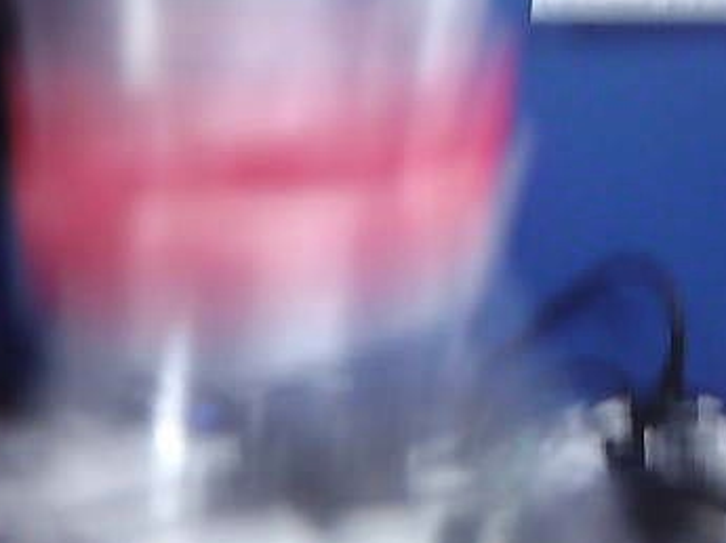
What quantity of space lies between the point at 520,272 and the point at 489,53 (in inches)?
5.22

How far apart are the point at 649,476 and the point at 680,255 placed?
208 millimetres

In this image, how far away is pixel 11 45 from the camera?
1.132ft

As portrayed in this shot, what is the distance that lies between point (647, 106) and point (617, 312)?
4.70 inches

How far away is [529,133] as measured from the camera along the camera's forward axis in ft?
1.79

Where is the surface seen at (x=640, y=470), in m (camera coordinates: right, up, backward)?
(0.101, -0.072, -0.345)

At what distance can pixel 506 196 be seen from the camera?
22.23 inches

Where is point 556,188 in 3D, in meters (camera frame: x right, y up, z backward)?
(0.113, 0.049, -0.550)

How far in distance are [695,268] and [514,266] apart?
0.360 ft

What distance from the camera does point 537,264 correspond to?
1.862 feet

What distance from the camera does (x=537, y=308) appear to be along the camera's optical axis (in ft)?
1.89

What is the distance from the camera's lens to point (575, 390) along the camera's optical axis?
527 mm

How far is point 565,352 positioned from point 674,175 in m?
0.13

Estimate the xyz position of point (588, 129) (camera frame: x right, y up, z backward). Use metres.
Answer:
(0.127, 0.080, -0.531)

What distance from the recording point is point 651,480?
13.22 inches

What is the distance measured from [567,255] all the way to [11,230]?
326 millimetres

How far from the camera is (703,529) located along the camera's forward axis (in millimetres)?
311

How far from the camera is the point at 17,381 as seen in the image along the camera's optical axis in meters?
0.53
